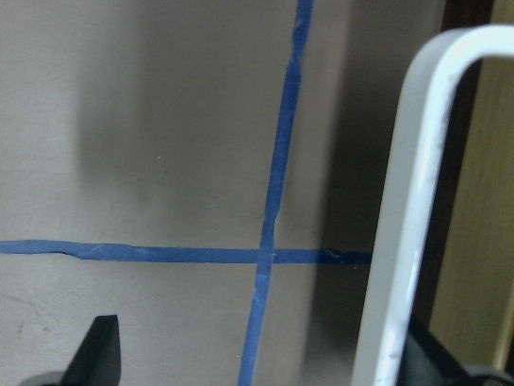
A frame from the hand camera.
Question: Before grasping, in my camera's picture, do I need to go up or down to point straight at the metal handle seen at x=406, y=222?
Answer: up

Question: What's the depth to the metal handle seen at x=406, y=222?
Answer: 6.0 inches

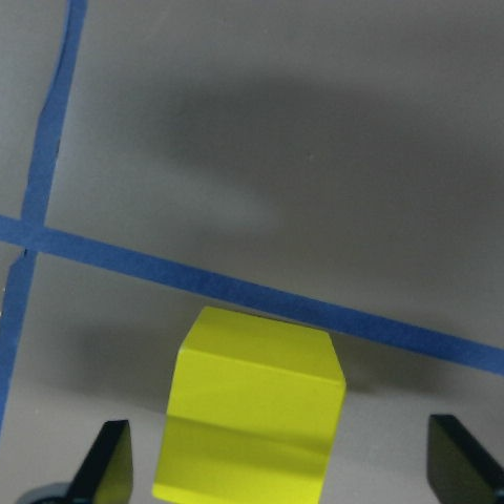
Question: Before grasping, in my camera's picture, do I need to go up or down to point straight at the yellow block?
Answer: up

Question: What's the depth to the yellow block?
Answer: 5.5 inches

